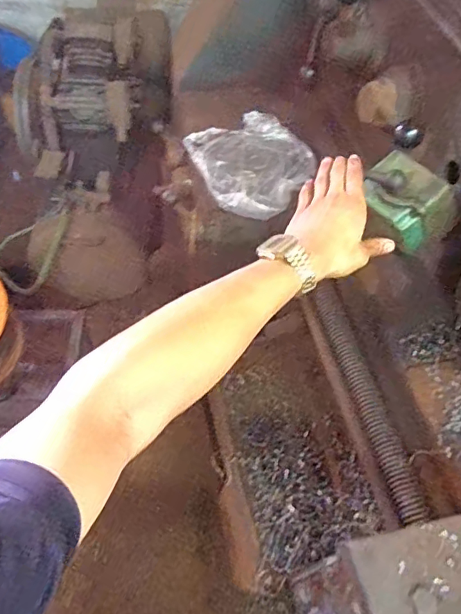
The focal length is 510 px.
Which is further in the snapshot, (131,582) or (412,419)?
(131,582)

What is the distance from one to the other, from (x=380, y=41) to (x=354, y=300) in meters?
0.39

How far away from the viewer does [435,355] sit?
0.81 meters

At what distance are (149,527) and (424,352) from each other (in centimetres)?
85.2

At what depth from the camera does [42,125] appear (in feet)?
3.59

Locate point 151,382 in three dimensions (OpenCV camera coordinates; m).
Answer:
(-0.052, 0.049, 0.332)

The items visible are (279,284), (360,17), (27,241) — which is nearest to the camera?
(279,284)

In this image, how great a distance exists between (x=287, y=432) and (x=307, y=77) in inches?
26.19

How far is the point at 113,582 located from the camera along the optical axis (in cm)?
124.9

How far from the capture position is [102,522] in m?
1.29

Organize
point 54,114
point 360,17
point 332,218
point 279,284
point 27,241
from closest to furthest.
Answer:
point 279,284 < point 332,218 < point 360,17 < point 54,114 < point 27,241

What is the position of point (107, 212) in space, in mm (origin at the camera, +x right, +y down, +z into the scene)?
(-303, -234, 1218)

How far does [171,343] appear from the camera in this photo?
1.138 ft

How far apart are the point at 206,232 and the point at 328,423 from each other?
17.42 inches

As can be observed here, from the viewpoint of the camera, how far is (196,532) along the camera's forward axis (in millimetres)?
1293

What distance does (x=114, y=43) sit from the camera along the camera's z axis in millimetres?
1187

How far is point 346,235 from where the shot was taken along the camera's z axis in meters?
0.51

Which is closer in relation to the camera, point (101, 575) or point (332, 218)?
point (332, 218)

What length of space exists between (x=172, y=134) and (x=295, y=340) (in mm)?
514

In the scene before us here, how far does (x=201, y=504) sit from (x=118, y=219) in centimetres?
74.7

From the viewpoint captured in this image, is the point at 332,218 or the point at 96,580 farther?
the point at 96,580

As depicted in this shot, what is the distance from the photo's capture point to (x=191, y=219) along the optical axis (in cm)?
92.2

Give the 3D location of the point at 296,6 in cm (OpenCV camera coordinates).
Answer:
(11.6, -53.6, 88.1)
